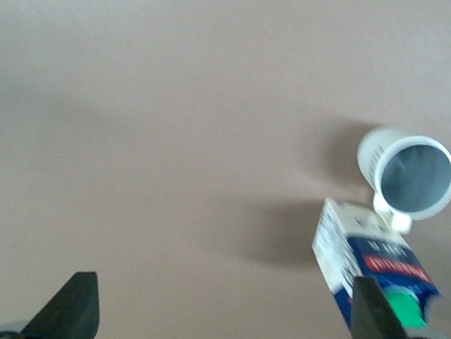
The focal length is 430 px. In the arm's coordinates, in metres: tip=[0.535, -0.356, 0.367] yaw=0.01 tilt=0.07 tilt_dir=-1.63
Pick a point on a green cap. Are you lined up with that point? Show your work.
Green cap: pixel (403, 301)
Spot straight below the gripper: (246, 140)
Gap right in the picture: about 0.134 m
Gap up in the picture: about -0.108 m
Picture right, in the arm's axes = (cos(yaw), sin(yaw)) = (cos(0.01), sin(0.01)) = (1.000, 0.010)
Picture up, in the arm's axes = (-sin(yaw), cos(yaw)) = (-0.010, 1.000)
Move = gap right * picture right + gap up * picture up = 0.134 * (1.000, 0.010) + (-0.108) * (-0.010, 1.000) = (0.135, -0.107) m
Goal = tip + move = (0.535, -0.356) + (0.135, -0.107) = (0.670, -0.463) m
Length of the move = sqrt(0.135^2 + (-0.107)^2) = 0.172 m
Lined up (within 0.02 m)? 0.172 >= 0.02, so no
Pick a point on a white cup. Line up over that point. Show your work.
White cup: pixel (409, 170)
Spot straight below the gripper: (246, 140)
Gap right in the picture: about 0.197 m
Gap up in the picture: about -0.038 m
Picture right, in the arm's axes = (cos(yaw), sin(yaw)) = (cos(0.01), sin(0.01)) = (1.000, 0.010)
Picture up, in the arm's axes = (-sin(yaw), cos(yaw)) = (-0.010, 1.000)
Move = gap right * picture right + gap up * picture up = 0.197 * (1.000, 0.010) + (-0.038) * (-0.010, 1.000) = (0.197, -0.036) m
Goal = tip + move = (0.535, -0.356) + (0.197, -0.036) = (0.732, -0.392) m
Length of the move = sqrt(0.197^2 + (-0.036)^2) = 0.200 m
Lined up already (within 0.02 m)? 0.200 >= 0.02, so no
